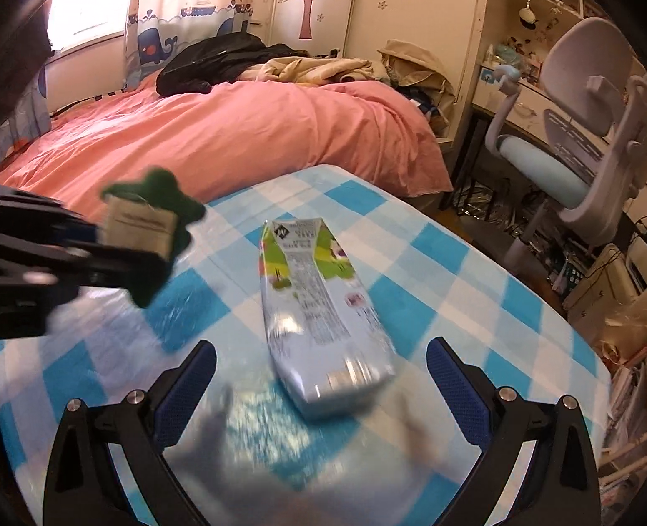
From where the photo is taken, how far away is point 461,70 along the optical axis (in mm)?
669

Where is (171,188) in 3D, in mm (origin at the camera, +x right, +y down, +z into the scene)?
(-79, -39, 113)

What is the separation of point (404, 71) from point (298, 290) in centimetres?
102.6

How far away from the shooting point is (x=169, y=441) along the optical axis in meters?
0.056

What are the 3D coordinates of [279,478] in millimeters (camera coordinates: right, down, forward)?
(-22, 110, 96)

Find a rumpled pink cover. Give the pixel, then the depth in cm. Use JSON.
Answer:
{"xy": [238, 128], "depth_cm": 29.4}

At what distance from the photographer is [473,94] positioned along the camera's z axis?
737 millimetres

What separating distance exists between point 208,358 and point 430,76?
1025 mm

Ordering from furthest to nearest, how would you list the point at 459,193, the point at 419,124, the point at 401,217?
the point at 459,193, the point at 419,124, the point at 401,217

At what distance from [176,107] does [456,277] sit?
0.530m

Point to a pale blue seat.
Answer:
(571, 128)

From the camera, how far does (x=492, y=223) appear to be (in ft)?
3.659

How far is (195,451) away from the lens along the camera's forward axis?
9.7 centimetres

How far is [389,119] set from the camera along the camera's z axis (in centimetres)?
47.8

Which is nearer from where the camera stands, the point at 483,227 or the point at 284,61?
the point at 284,61

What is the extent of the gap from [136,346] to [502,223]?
1.432 m

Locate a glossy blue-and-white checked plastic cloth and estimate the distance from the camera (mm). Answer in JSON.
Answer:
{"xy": [467, 257], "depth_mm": 244}

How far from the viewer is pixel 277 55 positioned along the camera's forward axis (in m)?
0.694

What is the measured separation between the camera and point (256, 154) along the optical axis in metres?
0.286

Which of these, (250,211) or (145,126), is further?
(145,126)
